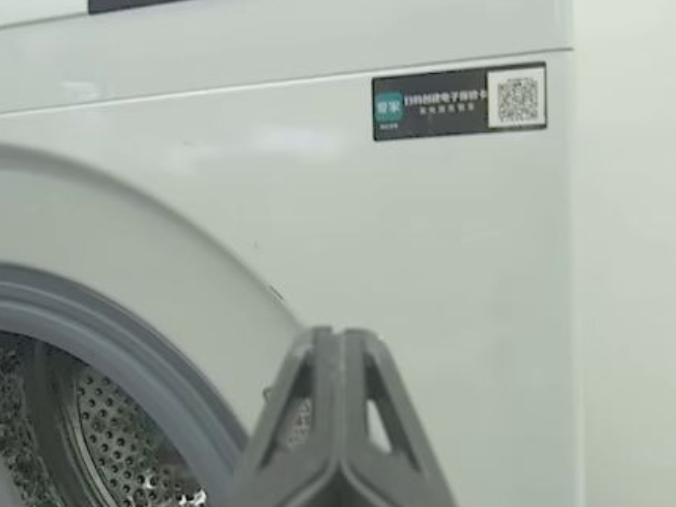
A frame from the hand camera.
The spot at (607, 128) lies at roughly 0.811 m from the camera.
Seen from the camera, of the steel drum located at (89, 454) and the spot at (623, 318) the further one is the spot at (623, 318).
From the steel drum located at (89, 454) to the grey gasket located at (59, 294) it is 0.448 m.
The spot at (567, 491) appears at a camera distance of 0.281 m.
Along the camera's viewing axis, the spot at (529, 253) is 0.267 m out.
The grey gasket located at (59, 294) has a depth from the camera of 0.324 m.
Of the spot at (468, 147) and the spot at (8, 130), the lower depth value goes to the spot at (468, 147).
